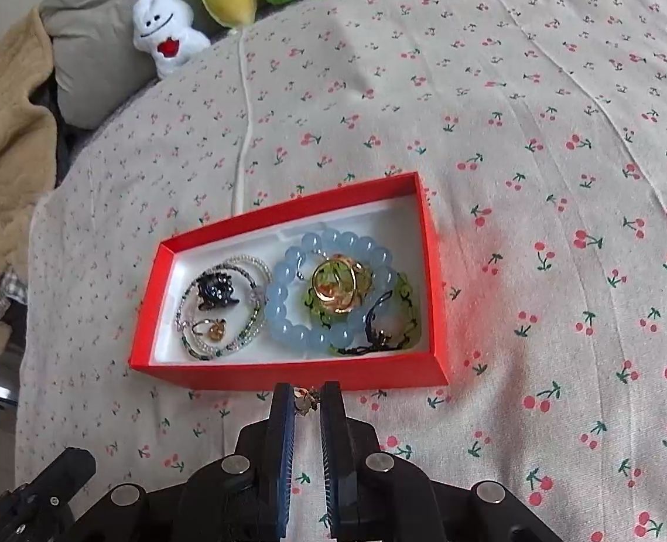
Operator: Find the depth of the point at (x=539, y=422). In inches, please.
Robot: 5 in
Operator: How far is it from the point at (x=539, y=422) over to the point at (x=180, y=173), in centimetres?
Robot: 40 cm
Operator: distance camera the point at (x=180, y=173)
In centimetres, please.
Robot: 37 cm
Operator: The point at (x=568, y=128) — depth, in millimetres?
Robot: 194 mm
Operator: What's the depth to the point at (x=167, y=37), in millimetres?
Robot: 491 mm
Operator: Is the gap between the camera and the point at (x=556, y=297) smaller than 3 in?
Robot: no
